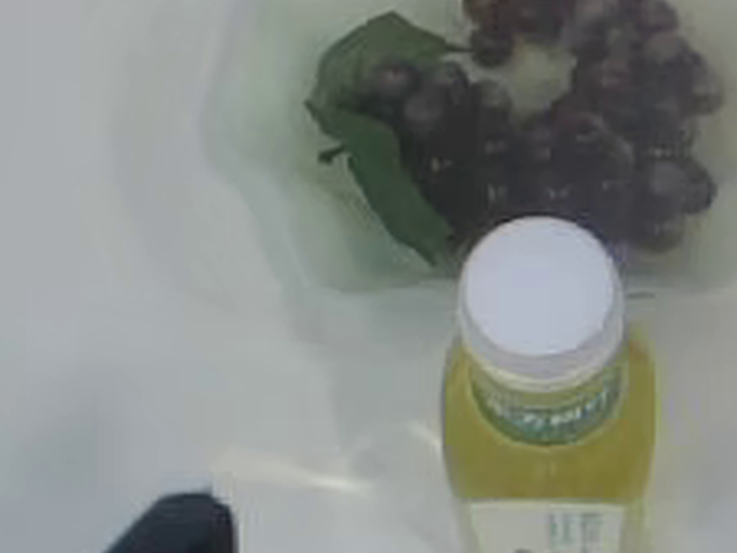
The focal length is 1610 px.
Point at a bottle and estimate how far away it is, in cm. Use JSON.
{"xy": [551, 384], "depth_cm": 39.5}
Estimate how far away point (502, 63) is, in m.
0.657
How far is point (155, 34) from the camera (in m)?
0.683
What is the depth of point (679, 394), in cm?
59.1
